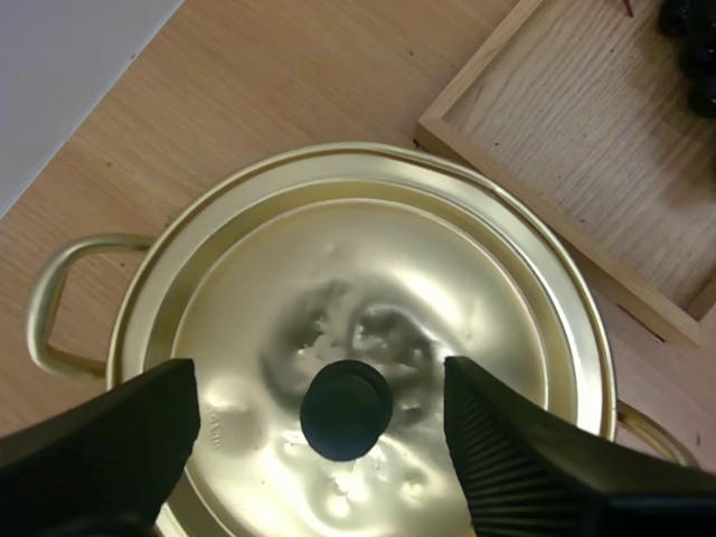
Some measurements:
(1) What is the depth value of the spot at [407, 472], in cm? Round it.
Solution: 14 cm.
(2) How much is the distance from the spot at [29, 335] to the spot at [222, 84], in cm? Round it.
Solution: I'd say 16 cm.
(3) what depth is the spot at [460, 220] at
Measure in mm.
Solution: Its depth is about 149 mm.
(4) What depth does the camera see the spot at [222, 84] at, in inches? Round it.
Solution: The camera is 9 in from the spot at [222, 84].
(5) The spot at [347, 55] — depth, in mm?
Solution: About 229 mm from the camera.
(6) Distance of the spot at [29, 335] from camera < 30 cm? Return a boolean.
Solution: True
